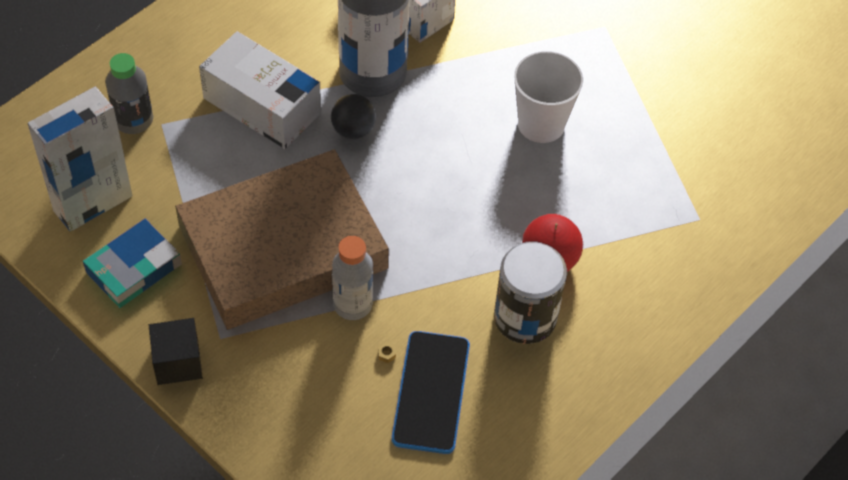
<question>Is the camera closer to pixel column 335, row 71 than to the cube at column 175, row 351?</question>
<answer>No</answer>
<question>Is pixel column 666, row 11 at a shallower depth than pixel column 589, row 366?</question>
<answer>No</answer>
<question>Is the separation between pixel column 362, row 450 and the camera under 300 cm?</question>
<answer>Yes</answer>
<question>What's the camera depth reading for the box at column 277, row 236 (centimeters)? A rough figure will do. Digits only.</question>
<answer>178</answer>
<question>Say the depth of the cup at column 546, row 86. Answer in centimeters. A rough figure will do. Digits only.</question>
<answer>193</answer>
<question>Along the viewing direction, how far away is pixel column 12, row 89 (centimeters)? A rough figure will do. Digits only.</question>
<answer>296</answer>
<question>How far would I have to move to get from the cup at column 546, row 86 to pixel column 589, row 366 in a straight line (centimeters)? A rough figure will do. Digits only.</question>
<answer>39</answer>
<question>Distance from the cube at column 175, row 351 to the box at column 277, row 236 (centimeters)? A rough figure will do. Digits only.</question>
<answer>19</answer>
